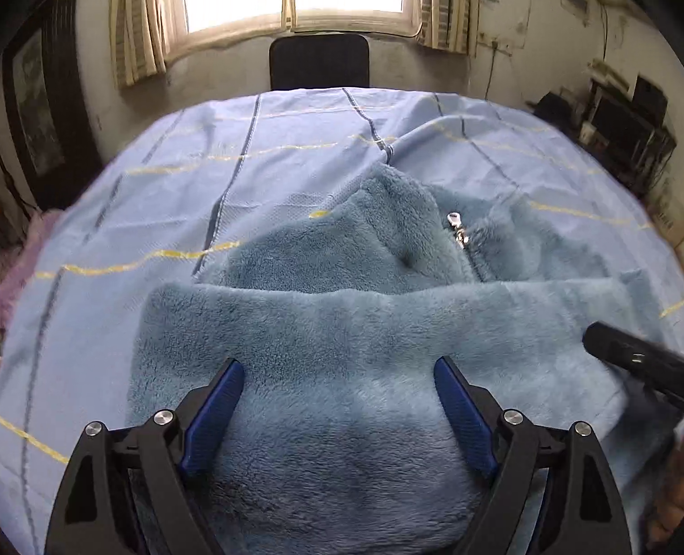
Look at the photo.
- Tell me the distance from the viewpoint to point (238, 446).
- About 7.9 centimeters.
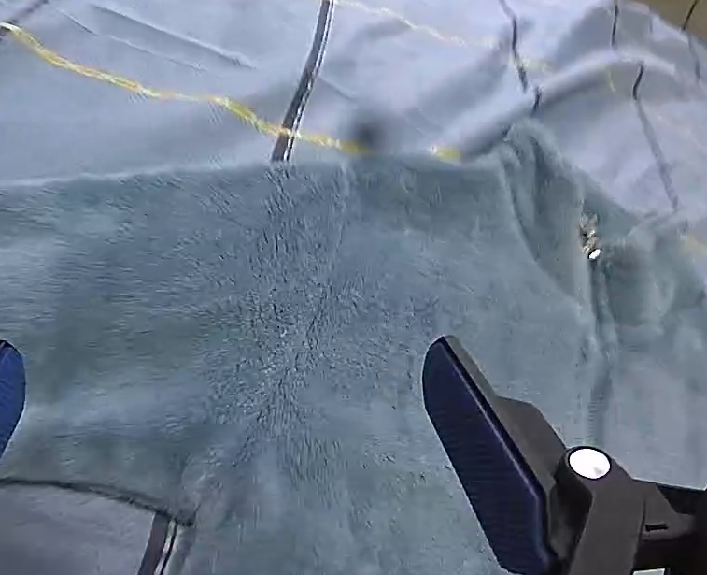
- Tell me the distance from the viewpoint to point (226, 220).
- About 21.7 centimeters.
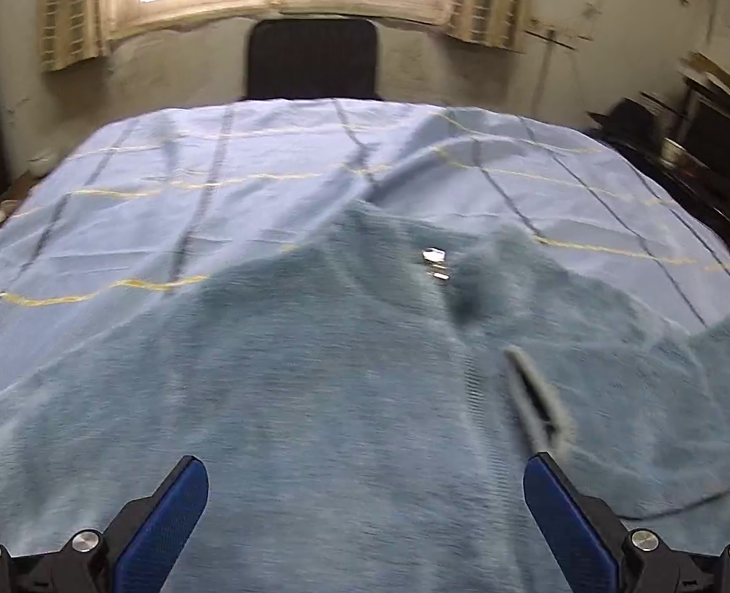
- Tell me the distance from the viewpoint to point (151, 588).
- About 6.0 centimeters.
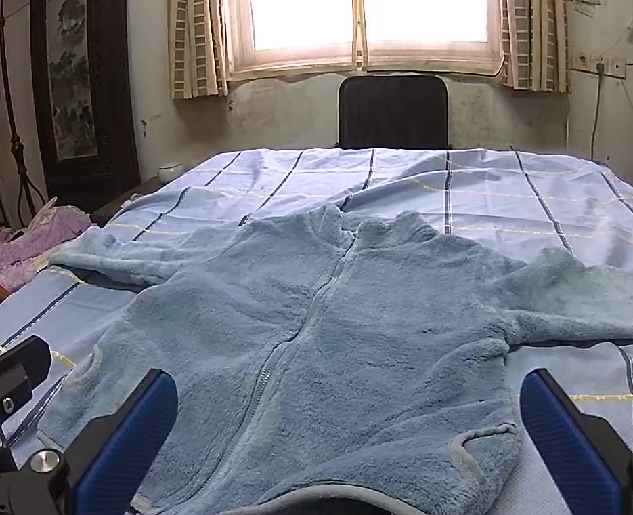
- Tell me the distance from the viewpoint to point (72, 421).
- About 26.3 centimeters.
